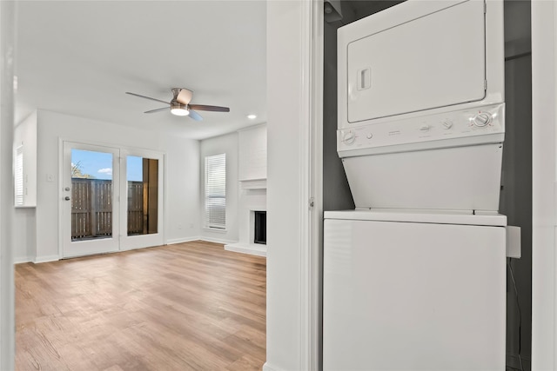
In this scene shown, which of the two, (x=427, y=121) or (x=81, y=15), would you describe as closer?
(x=427, y=121)

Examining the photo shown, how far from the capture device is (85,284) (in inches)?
129

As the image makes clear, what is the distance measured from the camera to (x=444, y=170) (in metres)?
1.25

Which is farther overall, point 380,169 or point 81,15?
point 81,15

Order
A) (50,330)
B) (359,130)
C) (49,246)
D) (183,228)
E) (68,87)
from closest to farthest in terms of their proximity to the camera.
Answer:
(359,130)
(50,330)
(68,87)
(49,246)
(183,228)

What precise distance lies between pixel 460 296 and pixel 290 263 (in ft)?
2.36

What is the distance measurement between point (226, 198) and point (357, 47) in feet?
16.6

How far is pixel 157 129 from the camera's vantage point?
5.71m

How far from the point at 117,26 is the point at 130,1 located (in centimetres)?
38

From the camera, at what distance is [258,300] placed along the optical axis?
2746 millimetres

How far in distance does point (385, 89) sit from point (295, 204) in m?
0.66

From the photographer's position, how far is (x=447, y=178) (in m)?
1.25

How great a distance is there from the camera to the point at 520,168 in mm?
1537

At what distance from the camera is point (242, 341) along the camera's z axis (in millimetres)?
1974

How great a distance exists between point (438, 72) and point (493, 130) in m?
0.31

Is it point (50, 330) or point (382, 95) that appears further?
point (50, 330)

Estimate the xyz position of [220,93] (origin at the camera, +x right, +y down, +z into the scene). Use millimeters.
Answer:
(-747, -1191, 3818)

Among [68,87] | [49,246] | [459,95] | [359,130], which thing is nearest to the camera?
[459,95]

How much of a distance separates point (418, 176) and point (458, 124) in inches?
10.7

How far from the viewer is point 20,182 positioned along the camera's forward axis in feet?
16.9

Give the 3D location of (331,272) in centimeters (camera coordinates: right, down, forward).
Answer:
(24, 40, 135)

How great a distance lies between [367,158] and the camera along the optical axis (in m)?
1.40

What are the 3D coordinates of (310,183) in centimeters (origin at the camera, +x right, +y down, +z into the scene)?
(15, -1, 141)
